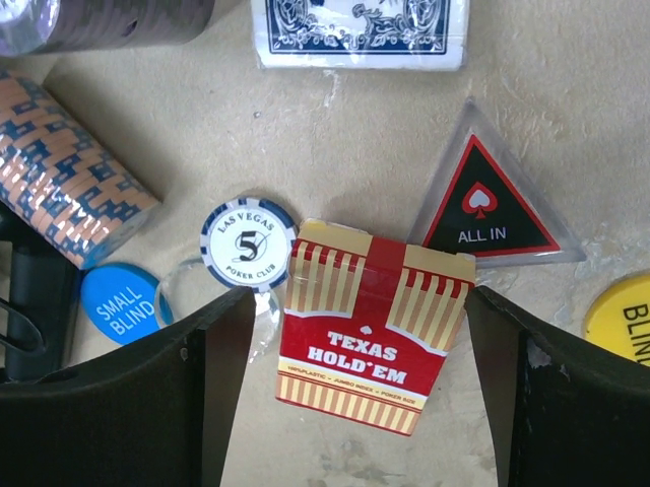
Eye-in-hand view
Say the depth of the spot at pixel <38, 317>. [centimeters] About 22.1 centimeters from the camera.
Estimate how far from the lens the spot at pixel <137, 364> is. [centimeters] Looks like 8.5 centimeters.
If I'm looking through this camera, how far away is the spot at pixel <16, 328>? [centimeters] 22.4 centimeters or so.
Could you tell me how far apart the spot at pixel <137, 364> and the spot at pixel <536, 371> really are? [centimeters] Somewhere around 7.9 centimeters.
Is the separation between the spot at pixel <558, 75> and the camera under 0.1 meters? no
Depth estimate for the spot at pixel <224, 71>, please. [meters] Somewhere near 0.167 meters.
